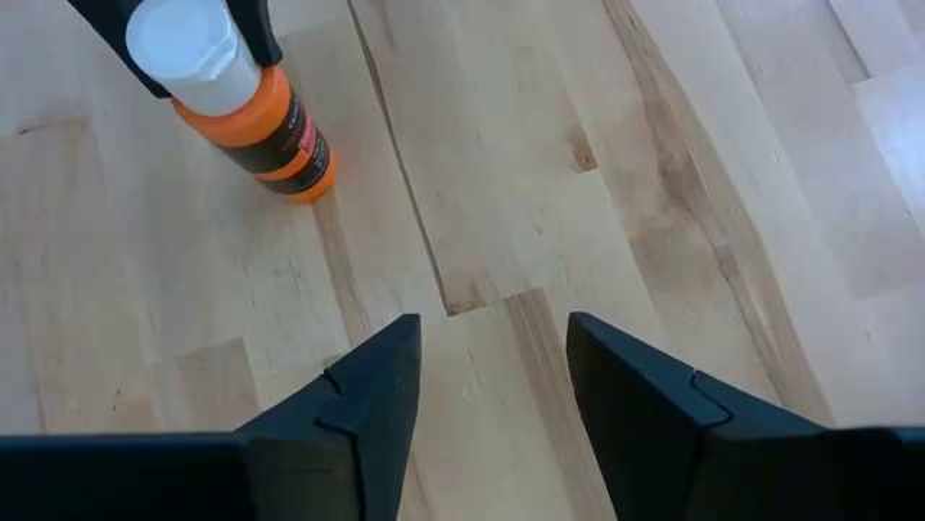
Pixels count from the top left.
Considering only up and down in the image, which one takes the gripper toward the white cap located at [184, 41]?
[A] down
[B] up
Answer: B
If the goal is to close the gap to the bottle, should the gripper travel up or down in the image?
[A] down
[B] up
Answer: B
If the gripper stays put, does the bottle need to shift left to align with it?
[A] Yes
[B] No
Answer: B
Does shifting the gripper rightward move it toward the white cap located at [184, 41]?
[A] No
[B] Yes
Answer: A
